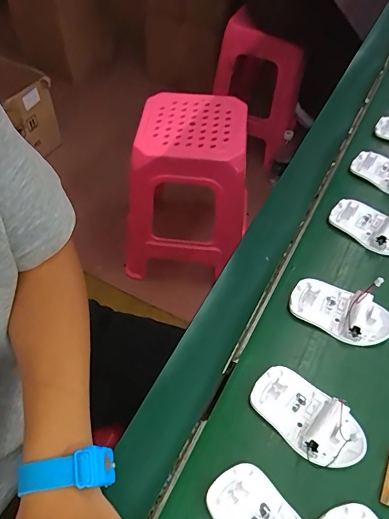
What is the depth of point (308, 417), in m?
0.339
